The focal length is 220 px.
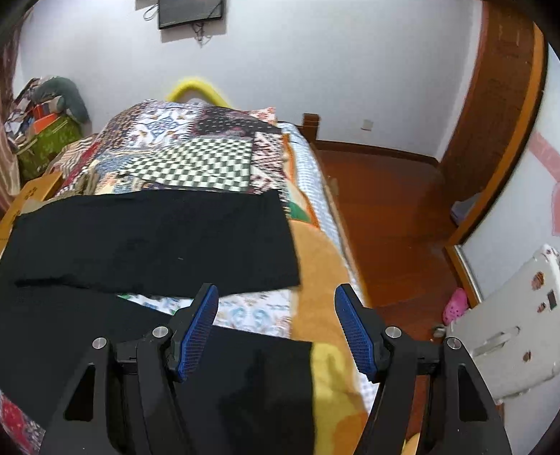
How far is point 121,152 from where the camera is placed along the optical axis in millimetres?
473

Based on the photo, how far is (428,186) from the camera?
1.423m

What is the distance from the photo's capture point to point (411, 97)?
1257 mm

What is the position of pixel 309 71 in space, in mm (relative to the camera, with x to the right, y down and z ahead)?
(190, -988, 1154)

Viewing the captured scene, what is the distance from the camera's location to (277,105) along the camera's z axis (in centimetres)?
132.8

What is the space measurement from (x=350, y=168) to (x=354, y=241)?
0.638 metres

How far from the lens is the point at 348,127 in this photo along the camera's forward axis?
148.3cm

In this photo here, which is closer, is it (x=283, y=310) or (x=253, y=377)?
(x=253, y=377)

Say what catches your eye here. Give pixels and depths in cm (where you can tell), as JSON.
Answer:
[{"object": "pants", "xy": [156, 240], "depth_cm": 27.4}, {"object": "white plastic stool", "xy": [515, 333]}]

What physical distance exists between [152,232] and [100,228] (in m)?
0.088

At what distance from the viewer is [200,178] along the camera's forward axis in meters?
0.389

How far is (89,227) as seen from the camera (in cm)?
24.4

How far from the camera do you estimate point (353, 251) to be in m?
0.520

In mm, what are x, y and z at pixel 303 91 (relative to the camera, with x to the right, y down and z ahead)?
(153, -891, 1260)

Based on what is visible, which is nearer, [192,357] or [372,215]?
[192,357]

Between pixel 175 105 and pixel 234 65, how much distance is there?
75.9 centimetres

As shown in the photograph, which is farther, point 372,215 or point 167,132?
point 372,215

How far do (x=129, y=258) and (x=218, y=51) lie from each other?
1.343m
